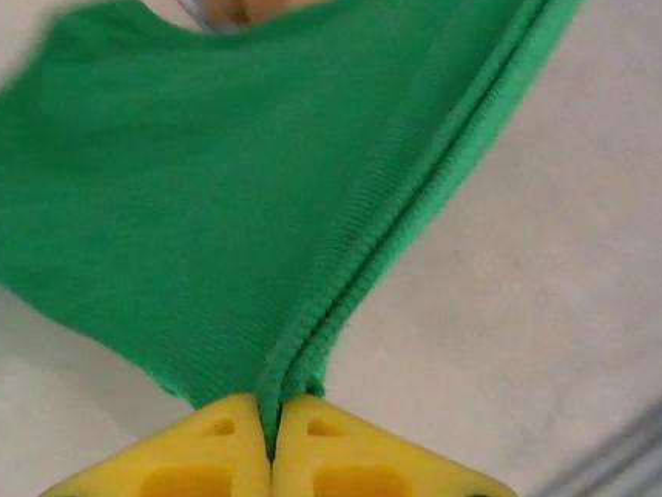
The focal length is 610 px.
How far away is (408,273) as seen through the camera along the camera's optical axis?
0.504 metres

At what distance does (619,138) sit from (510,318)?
237mm

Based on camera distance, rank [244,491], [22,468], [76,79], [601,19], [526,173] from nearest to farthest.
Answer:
[244,491] < [22,468] < [76,79] < [526,173] < [601,19]

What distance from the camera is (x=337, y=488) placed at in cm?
7.4

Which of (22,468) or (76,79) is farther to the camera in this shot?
(76,79)

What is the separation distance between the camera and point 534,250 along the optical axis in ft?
1.780

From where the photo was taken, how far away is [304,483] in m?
0.068

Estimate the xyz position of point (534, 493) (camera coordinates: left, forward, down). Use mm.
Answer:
(-146, 468, 176)

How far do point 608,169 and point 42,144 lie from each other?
0.504m

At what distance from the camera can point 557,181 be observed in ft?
1.889

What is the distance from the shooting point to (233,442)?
0.250ft

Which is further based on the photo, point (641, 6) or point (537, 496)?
point (641, 6)

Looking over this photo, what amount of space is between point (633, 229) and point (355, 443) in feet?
1.871

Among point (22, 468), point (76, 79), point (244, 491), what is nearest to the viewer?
point (244, 491)

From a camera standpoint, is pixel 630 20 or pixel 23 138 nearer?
pixel 23 138

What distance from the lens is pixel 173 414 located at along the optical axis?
0.420m

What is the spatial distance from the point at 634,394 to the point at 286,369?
19.81 inches

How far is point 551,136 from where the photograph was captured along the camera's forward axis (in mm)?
594

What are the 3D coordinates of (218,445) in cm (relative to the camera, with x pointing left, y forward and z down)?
(1.4, 7.5, 2.4)

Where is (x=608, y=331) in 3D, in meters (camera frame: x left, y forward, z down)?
(-0.229, 0.532, 0.067)

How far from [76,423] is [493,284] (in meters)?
0.339

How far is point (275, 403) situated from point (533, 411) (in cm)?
44.6

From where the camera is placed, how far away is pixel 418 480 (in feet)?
0.228
